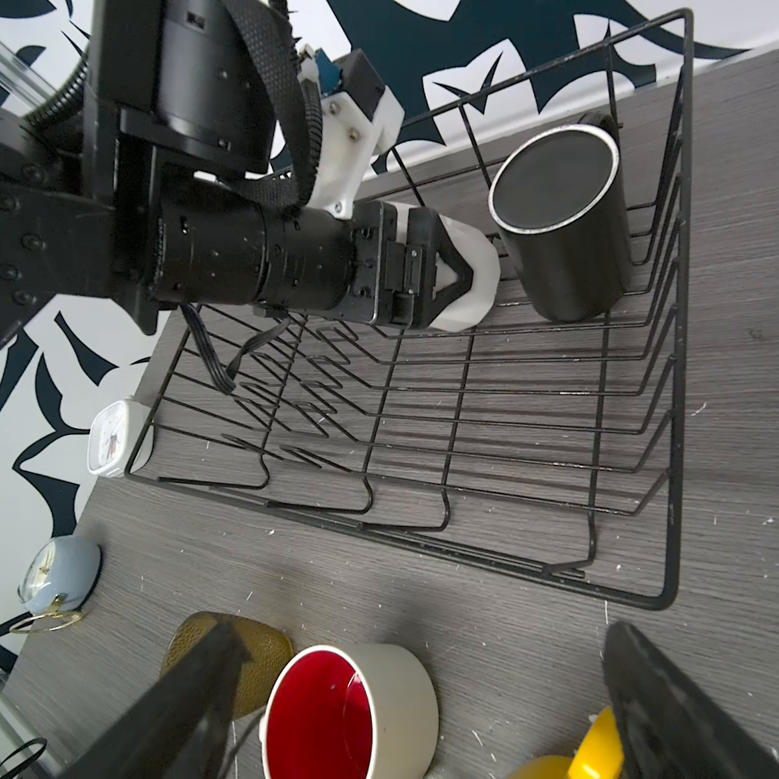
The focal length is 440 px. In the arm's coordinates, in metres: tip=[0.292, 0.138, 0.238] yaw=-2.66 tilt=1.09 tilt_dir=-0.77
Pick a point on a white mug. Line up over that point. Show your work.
White mug: pixel (478, 300)
Where the gripper would land: (613, 656)
Error right in the image ≈ -0.039 m
Error up in the image ≈ 0.226 m
Image right, in the arm's axes = (cos(yaw), sin(yaw)) = (cos(-2.66), sin(-2.66)) = (-0.886, -0.463)
Image up, in the arm's axes = (-sin(yaw), cos(yaw)) = (0.463, -0.886)
Move = error right · image right + error up · image up = -0.039 · (-0.886, -0.463) + 0.226 · (0.463, -0.886) = (0.139, -0.182) m
Target = tip + move = (0.292, 0.138) + (0.139, -0.182) = (0.431, -0.044) m
Length of the move = √(0.139² + (-0.182)²) = 0.229 m
Lined up to begin with (within 0.02 m)? 0.229 ≥ 0.02, so no
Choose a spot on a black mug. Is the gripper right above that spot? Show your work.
Black mug: pixel (570, 263)
Where the gripper would land: (613, 656)
Error right in the image ≈ 0.035 m, after correcting for the viewing angle (in raw pixels, the point is left of the landing spot)
Error up in the image ≈ 0.204 m
Image right, in the arm's axes = (cos(yaw), sin(yaw)) = (cos(-2.66), sin(-2.66)) = (-0.886, -0.463)
Image up, in the arm's axes = (-sin(yaw), cos(yaw)) = (0.463, -0.886)
Move = error right · image right + error up · image up = 0.035 · (-0.886, -0.463) + 0.204 · (0.463, -0.886) = (0.063, -0.197) m
Target = tip + move = (0.292, 0.138) + (0.063, -0.197) = (0.355, -0.059) m
Length of the move = √(0.063² + (-0.197)²) = 0.207 m
Lined up (within 0.02 m)? 0.207 ≥ 0.02, so no
